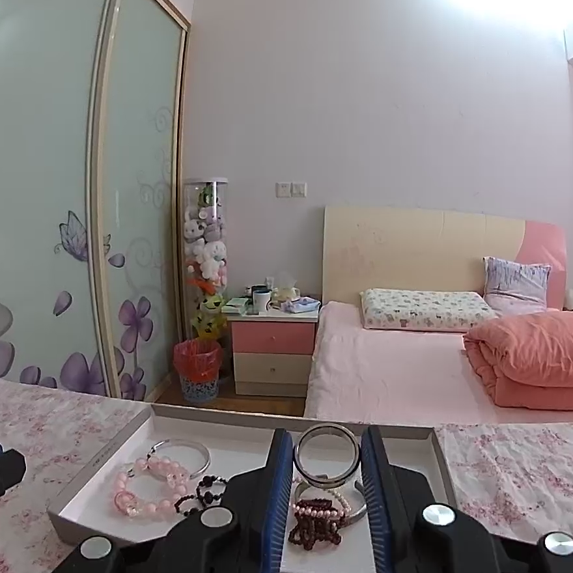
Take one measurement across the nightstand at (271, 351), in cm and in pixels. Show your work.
True span ~ 46.4 cm
Opposite edges: (270, 395), (273, 309)
Span in pixels = sqrt((273 - 270)**2 + (395 - 309)**2) = 86 px
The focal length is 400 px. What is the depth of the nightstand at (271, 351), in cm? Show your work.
Distance = focal length * true span / span in pixels = 400 * 46.4 / 86 = 215.8 cm
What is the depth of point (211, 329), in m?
2.194
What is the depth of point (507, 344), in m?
1.148
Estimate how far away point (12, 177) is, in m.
0.902
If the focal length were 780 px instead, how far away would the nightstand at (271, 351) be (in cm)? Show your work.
Distance = focal length * true span / span in pixels = 780 * 46.4 / 86 = 420.8 cm
